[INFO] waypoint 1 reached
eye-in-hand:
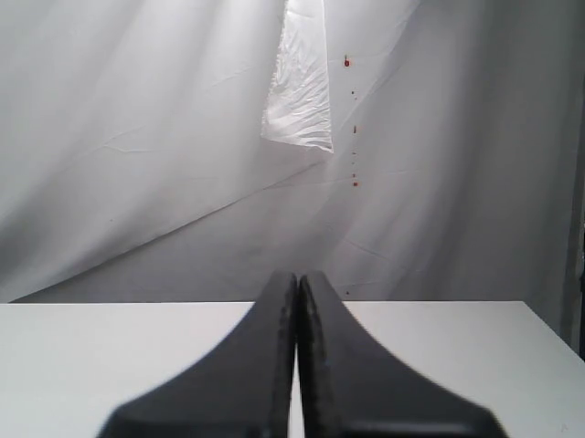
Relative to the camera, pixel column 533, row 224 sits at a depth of 39.4 inches.
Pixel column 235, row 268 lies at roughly 39.4 inches from the camera.
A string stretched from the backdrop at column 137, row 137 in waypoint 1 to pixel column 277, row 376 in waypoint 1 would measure 36.6 inches.
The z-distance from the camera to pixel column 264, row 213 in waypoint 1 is 38.6 inches.
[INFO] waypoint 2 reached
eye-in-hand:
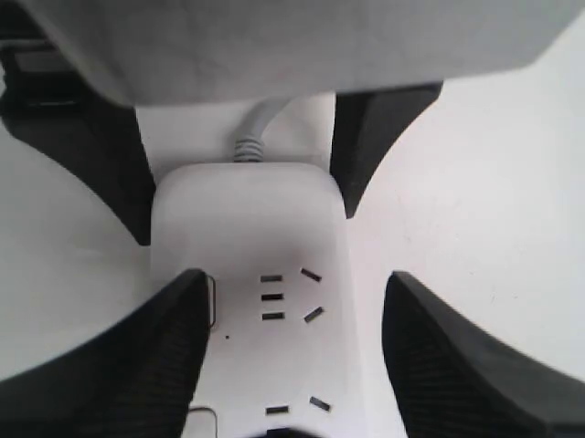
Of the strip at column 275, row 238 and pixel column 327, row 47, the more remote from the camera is the strip at column 275, row 238.
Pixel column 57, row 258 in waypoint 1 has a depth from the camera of 38.1 inches.
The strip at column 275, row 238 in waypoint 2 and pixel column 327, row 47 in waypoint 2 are 4.3 inches apart.
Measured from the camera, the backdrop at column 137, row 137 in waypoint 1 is 36.5 inches away.
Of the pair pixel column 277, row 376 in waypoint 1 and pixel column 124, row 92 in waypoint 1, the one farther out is pixel column 124, row 92 in waypoint 1.
